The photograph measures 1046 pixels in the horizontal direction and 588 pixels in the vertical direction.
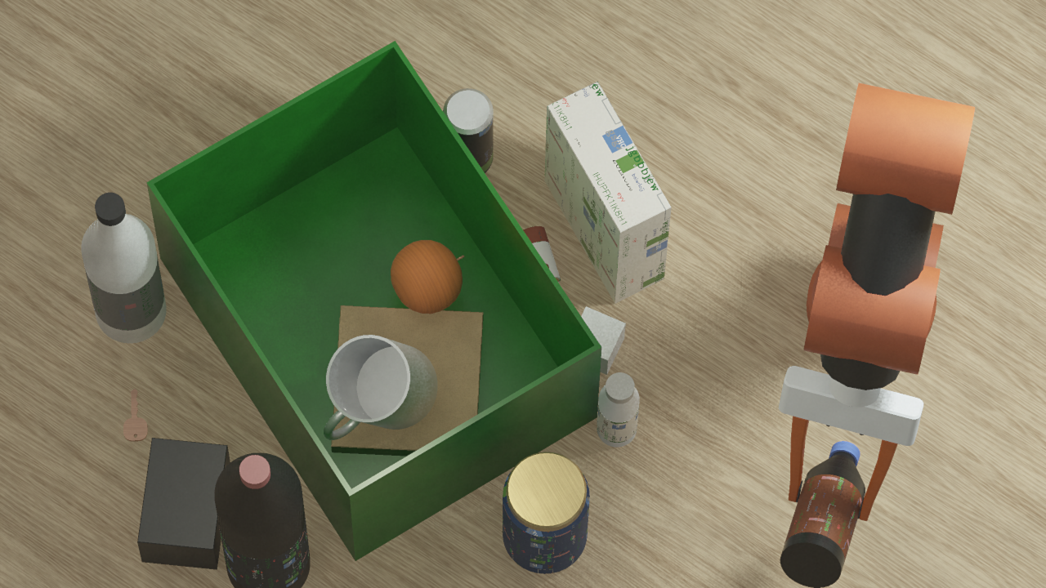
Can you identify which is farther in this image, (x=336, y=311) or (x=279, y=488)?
(x=336, y=311)

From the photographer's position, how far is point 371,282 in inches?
198.86

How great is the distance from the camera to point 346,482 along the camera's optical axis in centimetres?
474.4

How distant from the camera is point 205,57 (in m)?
5.145

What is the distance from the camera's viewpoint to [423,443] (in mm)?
4965

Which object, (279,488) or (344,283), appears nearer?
(279,488)

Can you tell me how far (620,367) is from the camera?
502.2cm

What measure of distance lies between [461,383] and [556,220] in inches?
8.73

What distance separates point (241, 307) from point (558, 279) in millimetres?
339

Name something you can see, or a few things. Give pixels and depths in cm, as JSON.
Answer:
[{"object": "box", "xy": [606, 192], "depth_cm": 486.6}, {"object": "bottle", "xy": [122, 273], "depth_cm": 484.6}]

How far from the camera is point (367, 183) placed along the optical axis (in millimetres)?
5091

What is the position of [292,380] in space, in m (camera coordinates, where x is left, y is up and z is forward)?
(0.244, -0.091, 5.011)

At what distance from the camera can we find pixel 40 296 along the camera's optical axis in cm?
504.6

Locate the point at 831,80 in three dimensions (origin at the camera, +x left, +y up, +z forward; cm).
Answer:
(-33.6, 23.2, 514.0)

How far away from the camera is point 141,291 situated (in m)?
4.900

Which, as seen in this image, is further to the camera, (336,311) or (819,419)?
(336,311)

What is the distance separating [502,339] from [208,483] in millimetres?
362

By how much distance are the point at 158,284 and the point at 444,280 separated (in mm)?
301
